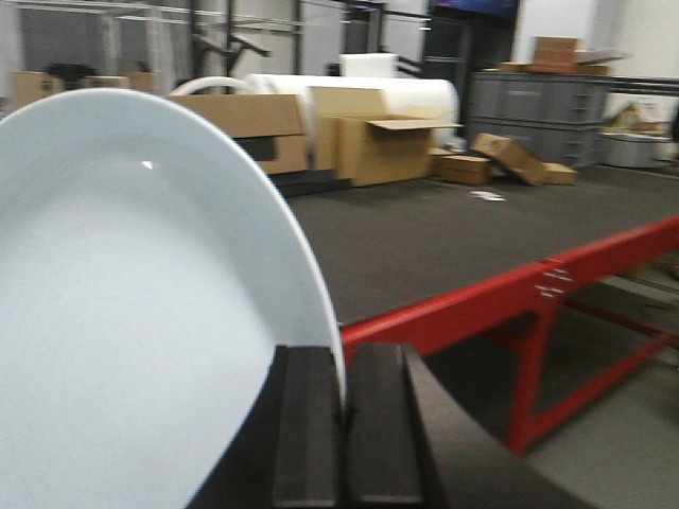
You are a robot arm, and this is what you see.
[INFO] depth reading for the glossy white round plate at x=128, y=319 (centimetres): 17.6
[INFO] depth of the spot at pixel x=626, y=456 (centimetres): 175.3
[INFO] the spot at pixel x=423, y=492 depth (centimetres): 7.9
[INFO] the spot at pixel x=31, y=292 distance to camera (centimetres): 18.3
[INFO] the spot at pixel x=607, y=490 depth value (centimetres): 160.5
